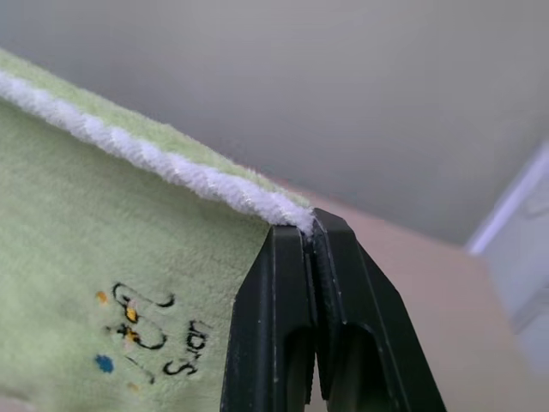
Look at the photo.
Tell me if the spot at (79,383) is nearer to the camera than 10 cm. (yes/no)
no
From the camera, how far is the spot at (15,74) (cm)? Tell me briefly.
Its depth is about 9.4 cm.
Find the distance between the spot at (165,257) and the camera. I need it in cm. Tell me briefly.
I'd say 10.7 cm.
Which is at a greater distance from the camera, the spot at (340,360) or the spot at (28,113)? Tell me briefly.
The spot at (28,113) is further away.
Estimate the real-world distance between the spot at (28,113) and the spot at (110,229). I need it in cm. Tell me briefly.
My estimate is 4.2 cm.
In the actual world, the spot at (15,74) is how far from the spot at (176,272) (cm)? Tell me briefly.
My estimate is 7.3 cm.
